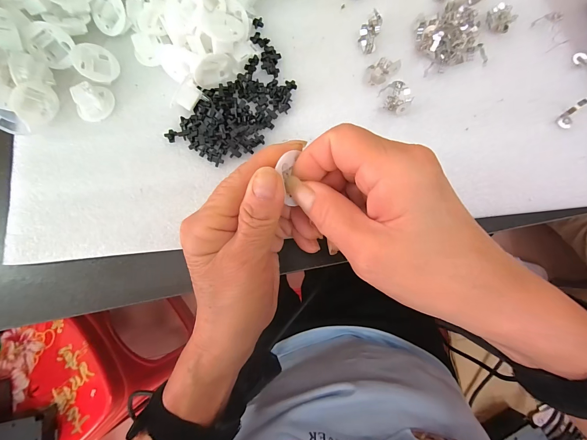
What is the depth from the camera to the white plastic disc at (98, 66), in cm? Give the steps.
Edge pixels: (72, 49), (119, 75)
Real size across the view: about 4.5 cm
Size in pixels = sqrt((119 - 72)^2 + (75 - 49)^2) = 54 px
Focal length: about 280 px
Distance from the camera = focal length * real size / size in pixels = 280 * 4.5 / 54 = 23.3 cm
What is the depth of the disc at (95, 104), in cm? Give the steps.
Edge pixels: (72, 98), (114, 98)
Real size across the view: about 3.6 cm
Size in pixels = 114 - 72 = 42 px
Distance from the camera = focal length * real size / size in pixels = 280 * 3.6 / 42 = 24.0 cm
